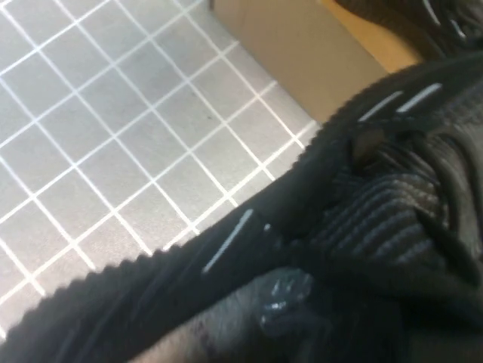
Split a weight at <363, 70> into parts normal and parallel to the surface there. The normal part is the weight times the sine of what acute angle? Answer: 5 degrees
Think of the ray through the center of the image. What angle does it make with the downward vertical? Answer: 14 degrees
